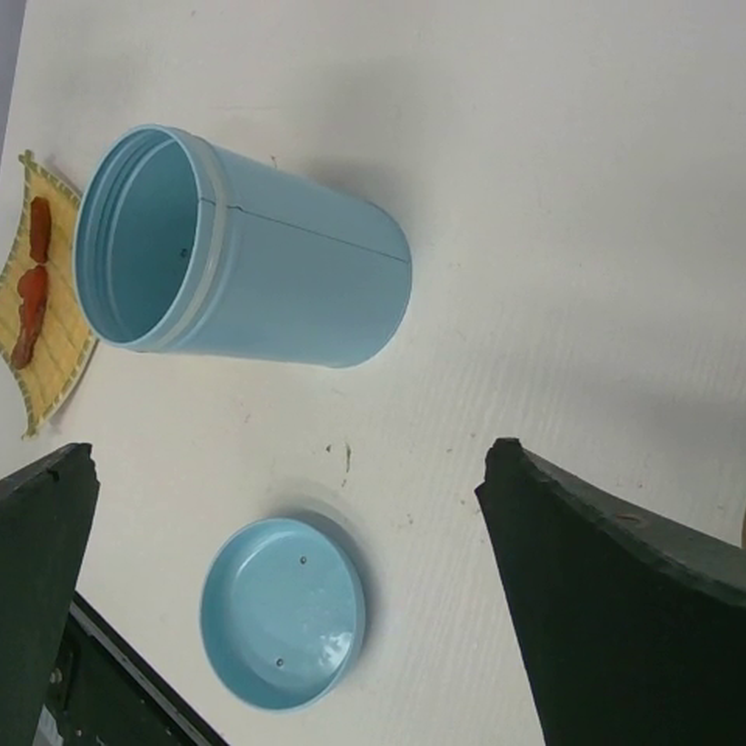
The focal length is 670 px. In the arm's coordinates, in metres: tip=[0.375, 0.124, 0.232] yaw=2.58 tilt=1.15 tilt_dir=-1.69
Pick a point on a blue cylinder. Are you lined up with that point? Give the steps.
Blue cylinder: pixel (240, 263)
Going straight down, the gripper lands at: (616, 448)
Gap right in the picture: about -0.109 m
Gap up in the picture: about 0.081 m
Picture right, in the arm's axes = (cos(yaw), sin(yaw)) = (cos(2.58), sin(2.58)) = (-0.846, 0.533)
Picture up, in the arm's axes = (-sin(yaw), cos(yaw)) = (-0.533, -0.846)
Move = gap right * picture right + gap up * picture up = -0.109 * (-0.846, 0.533) + 0.081 * (-0.533, -0.846) = (0.049, -0.127) m
Goal = tip + move = (0.375, 0.124) + (0.049, -0.127) = (0.424, -0.003) m
Length of the move = sqrt(0.049^2 + (-0.127)^2) = 0.136 m
Lined up (within 0.02 m)? 0.136 >= 0.02, so no
